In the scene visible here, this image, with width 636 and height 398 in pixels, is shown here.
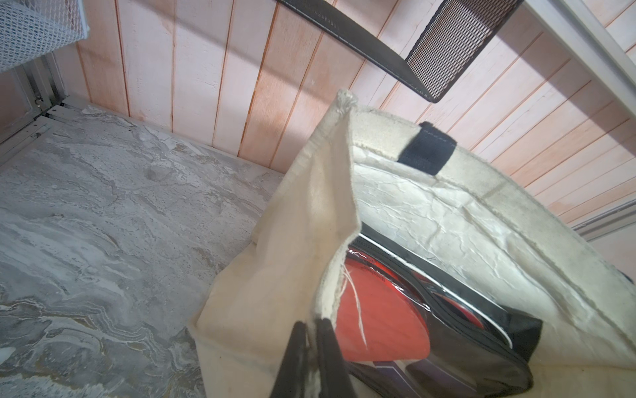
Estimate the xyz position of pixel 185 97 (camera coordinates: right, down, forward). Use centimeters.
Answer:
(-20.6, -15.9, 36.0)

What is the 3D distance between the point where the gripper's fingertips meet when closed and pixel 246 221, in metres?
0.27

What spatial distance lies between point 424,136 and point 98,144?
41.6 cm

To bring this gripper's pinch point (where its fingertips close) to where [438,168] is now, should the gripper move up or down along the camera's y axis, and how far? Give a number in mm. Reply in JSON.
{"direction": "up", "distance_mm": 71}

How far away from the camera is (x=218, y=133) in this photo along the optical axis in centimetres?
40.2

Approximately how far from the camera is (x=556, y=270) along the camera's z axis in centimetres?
16.1

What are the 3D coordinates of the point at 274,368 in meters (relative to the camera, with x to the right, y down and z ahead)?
(-0.018, 0.072, 0.102)

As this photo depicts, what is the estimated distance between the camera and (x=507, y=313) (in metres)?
0.20

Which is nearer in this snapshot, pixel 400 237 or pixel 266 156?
pixel 400 237

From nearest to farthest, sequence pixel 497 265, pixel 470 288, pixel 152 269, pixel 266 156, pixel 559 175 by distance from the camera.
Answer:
pixel 497 265
pixel 470 288
pixel 152 269
pixel 266 156
pixel 559 175

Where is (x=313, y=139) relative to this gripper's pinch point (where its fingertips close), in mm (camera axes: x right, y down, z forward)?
(0, -87, 42)

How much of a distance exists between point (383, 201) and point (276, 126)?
27.7 cm

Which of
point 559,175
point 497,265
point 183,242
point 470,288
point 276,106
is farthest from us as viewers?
point 559,175

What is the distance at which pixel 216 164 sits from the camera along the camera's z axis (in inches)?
15.24

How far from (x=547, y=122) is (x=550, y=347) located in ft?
1.25

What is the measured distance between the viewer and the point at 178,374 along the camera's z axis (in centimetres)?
21.6

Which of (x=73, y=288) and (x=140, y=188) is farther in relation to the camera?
(x=140, y=188)

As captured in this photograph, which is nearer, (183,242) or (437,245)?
(437,245)

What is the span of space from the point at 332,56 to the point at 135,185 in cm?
32.5

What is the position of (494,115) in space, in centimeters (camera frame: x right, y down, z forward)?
(31.2, -14.0, 38.3)

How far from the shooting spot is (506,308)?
0.20 metres

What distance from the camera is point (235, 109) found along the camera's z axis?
1.228 feet

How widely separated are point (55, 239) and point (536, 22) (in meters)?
0.63

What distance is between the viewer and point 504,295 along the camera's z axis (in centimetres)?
19.5

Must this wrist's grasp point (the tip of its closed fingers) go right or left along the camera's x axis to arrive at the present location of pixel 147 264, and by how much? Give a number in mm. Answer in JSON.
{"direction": "left", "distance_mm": 192}

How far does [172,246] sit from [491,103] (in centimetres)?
52.3

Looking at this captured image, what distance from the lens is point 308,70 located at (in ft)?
1.11
